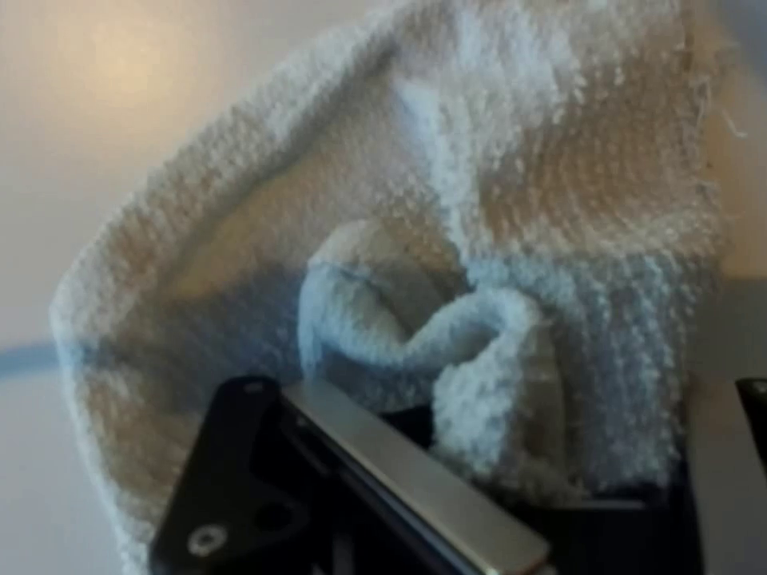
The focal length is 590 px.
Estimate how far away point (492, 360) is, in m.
0.107
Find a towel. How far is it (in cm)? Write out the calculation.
Position in the image: (425, 234)
Edge pixels: (52, 324), (721, 211)
Apparent size = √((721 − 52)² + (324 − 211)²) = 678 px
Physical size ≈ 13.9 cm
Distance from the camera = focal length × physical size / apparent size = 590 × 13.9 / 678 = 12.1 cm
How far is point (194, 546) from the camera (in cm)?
7.9
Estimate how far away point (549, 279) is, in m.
0.112
